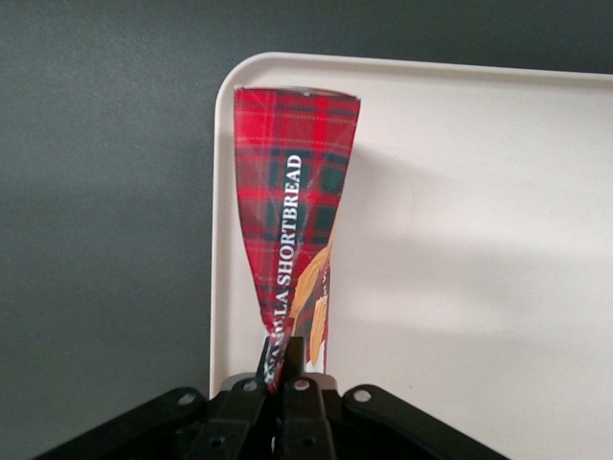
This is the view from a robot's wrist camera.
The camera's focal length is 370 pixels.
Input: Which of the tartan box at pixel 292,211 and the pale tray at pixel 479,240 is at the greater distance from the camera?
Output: The pale tray
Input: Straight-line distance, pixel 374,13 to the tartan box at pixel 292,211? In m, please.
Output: About 0.163 m
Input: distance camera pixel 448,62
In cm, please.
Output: About 22.0 cm
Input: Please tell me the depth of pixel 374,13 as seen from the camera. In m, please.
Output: About 0.216 m
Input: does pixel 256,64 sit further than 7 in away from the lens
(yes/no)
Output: Yes
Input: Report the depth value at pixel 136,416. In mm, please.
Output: About 101 mm
